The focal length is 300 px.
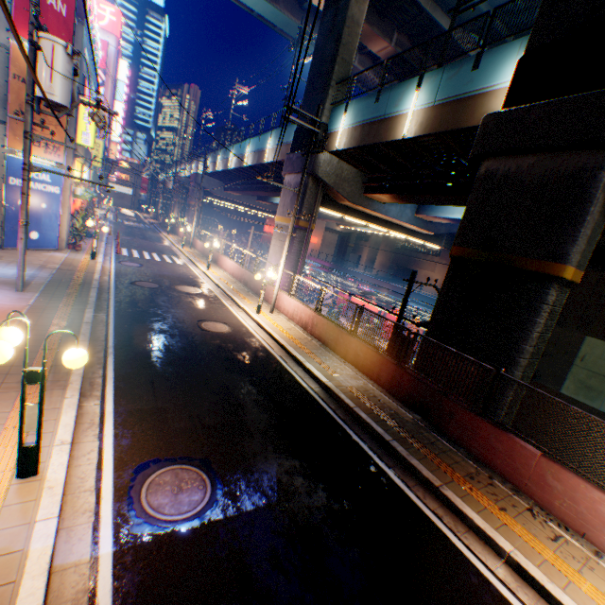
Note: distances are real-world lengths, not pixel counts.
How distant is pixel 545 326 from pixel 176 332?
11657 mm

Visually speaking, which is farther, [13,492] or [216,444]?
[216,444]

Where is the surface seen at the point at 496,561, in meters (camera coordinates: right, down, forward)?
(3.23, 4.32, 5.04)

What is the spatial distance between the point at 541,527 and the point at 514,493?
0.78 metres

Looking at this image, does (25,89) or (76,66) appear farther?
(25,89)

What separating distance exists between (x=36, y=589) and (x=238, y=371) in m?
6.23

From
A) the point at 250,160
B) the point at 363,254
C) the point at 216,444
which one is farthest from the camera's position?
the point at 363,254

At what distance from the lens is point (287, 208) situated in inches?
786

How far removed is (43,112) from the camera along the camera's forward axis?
30.8 feet

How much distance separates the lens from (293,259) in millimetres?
19766

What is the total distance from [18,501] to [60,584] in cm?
125

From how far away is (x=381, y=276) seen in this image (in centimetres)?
6844

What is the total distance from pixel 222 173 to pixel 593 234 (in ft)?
124

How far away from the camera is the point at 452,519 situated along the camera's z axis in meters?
5.68

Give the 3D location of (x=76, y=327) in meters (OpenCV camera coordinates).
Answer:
(-6.67, 0.74, 8.91)

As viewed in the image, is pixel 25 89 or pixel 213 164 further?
pixel 213 164

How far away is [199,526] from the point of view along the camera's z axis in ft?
14.5

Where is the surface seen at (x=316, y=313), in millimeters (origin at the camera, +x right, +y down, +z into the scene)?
(618, 490, 13633)

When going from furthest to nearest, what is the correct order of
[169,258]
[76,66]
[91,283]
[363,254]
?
[363,254], [169,258], [91,283], [76,66]

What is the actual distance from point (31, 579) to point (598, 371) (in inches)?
771

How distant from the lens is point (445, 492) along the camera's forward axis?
238 inches

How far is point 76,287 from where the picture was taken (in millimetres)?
12133

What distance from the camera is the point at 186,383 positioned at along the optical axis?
7.91 metres
